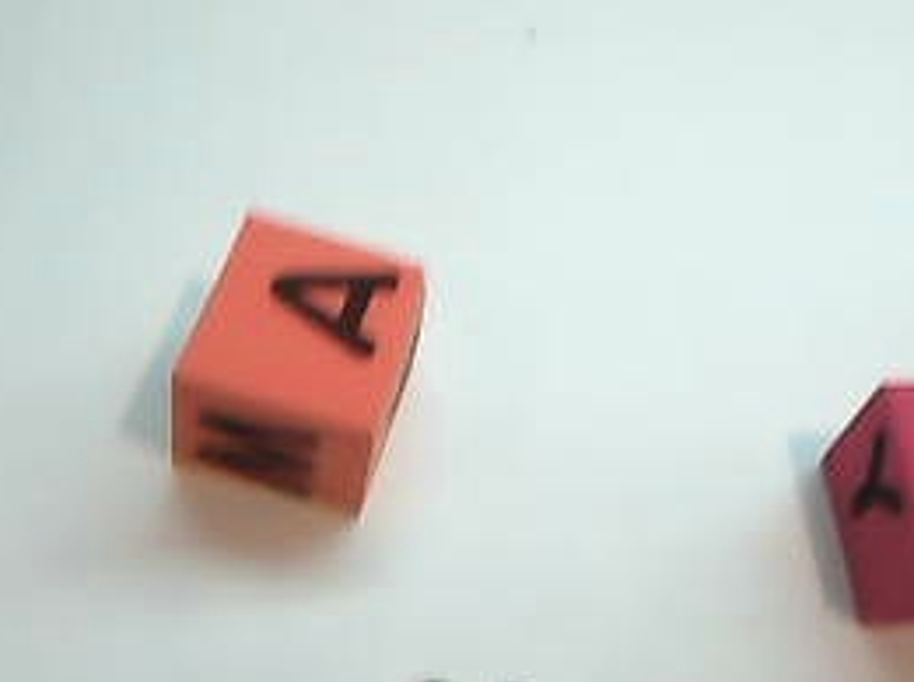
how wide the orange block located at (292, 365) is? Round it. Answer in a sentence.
That'd be about 0.05 m.

